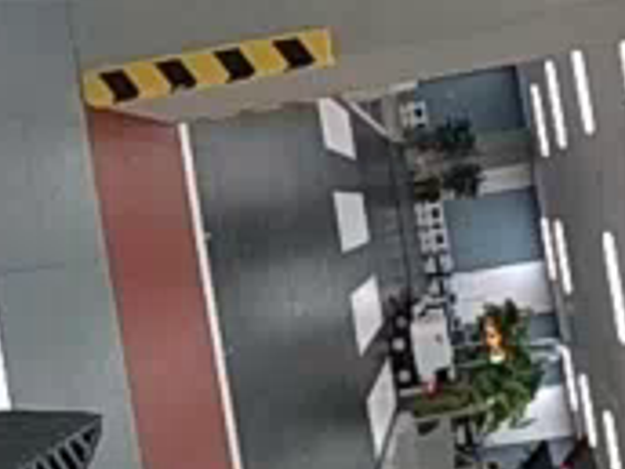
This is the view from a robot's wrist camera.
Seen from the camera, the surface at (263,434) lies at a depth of 4.0 meters.
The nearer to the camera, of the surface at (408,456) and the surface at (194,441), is the surface at (194,441).
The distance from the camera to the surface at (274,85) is 2.8 meters.
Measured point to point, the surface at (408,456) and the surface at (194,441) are 5.7 meters apart.
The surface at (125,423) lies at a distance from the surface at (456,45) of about 1.6 meters.
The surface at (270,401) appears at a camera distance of 4.2 meters.
